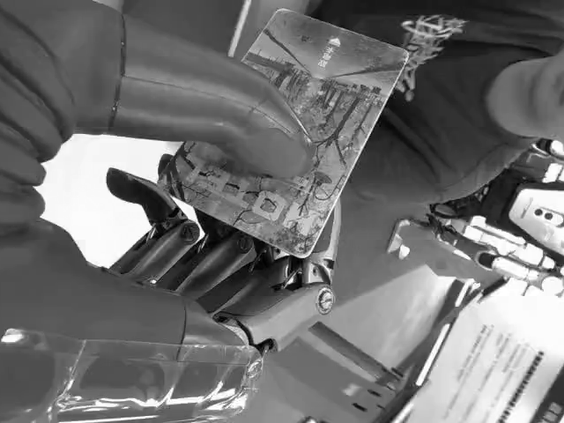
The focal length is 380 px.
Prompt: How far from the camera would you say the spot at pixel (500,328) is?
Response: 20.3 ft

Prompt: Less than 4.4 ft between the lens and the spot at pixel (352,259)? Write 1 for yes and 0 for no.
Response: 0

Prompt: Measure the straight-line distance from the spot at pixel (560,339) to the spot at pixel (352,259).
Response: 16.3 ft

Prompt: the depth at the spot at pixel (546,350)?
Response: 18.9 ft

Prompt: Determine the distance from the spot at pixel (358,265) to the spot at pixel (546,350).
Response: 15.8 ft

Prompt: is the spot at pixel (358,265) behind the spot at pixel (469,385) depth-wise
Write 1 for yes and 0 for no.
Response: 0

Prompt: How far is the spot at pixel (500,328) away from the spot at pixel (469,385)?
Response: 3.9 ft

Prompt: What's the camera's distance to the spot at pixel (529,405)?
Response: 19.3 ft

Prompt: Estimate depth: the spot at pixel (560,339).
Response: 18.6 ft

